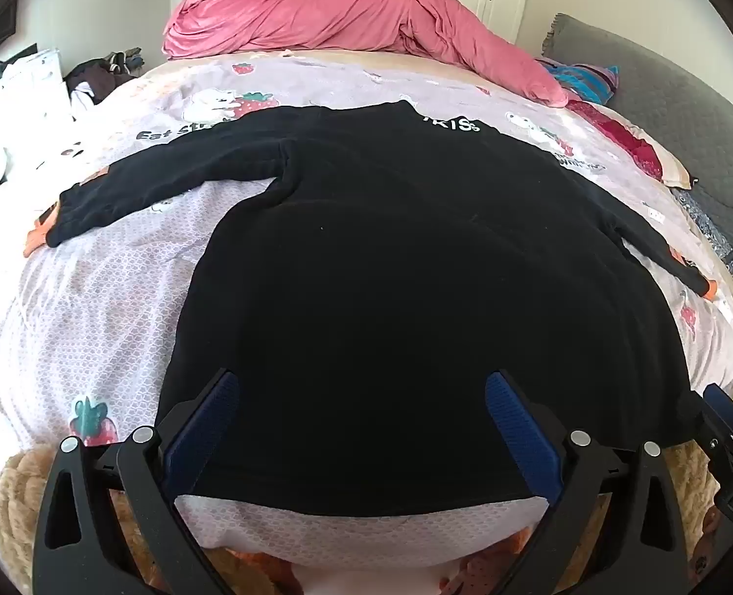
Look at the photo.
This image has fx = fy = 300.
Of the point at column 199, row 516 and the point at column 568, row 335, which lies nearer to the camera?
The point at column 199, row 516.
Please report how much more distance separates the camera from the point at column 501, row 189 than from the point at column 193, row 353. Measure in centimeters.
15.1 cm.
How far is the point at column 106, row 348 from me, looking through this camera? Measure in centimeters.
12.8 cm.
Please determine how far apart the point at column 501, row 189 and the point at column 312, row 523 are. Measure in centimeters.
32.9 cm.
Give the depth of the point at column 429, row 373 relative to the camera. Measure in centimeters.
15.3 cm.
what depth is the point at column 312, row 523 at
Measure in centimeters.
12.1 cm.
